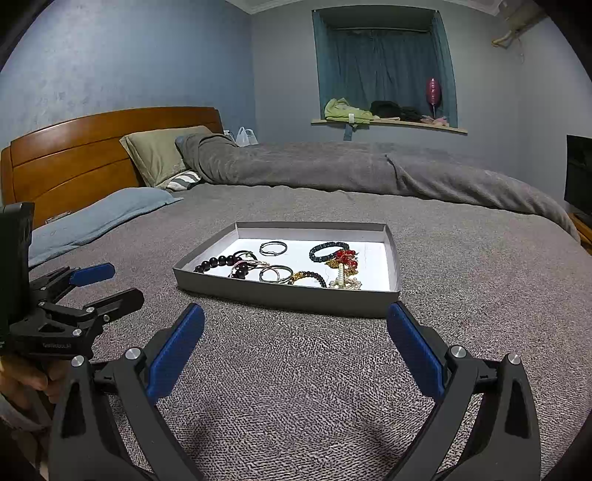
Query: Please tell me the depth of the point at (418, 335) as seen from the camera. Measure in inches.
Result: Around 3.0 inches.
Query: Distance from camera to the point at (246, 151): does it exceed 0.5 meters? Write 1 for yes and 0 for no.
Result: 1
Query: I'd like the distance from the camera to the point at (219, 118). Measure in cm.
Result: It's roughly 169.4 centimeters from the lens.
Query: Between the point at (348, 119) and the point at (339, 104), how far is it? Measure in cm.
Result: Looks like 31.0 centimeters.
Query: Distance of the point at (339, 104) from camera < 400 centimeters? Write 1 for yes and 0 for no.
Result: 1
